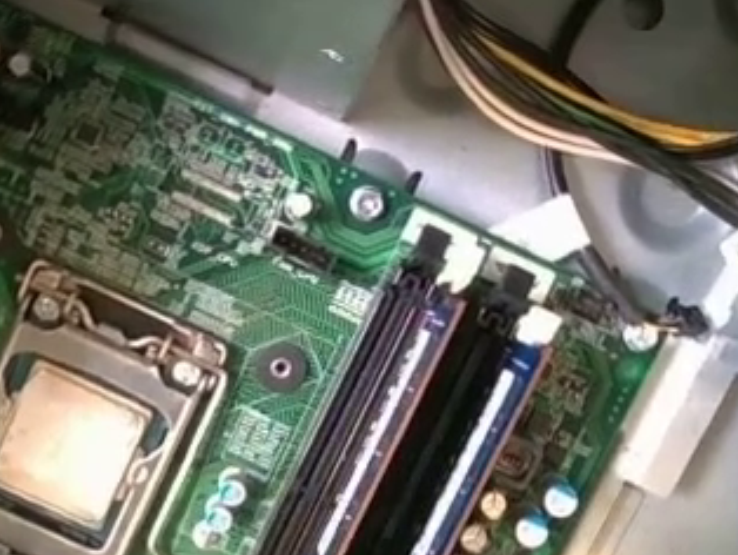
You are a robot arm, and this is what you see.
the spot at 299,330 camera range (inches)	8.6
distance from the spot at 332,398 to the spot at 200,405 (inches)	1.2
the spot at 299,330 to the spot at 656,356 dist (inches)	3.5
measured distance the spot at 736,269 to the spot at 715,163 (inches)	1.3
camera-to-spot at 715,163 distance (inches)	9.0
depth reading for the spot at 332,398 (inches)	8.5
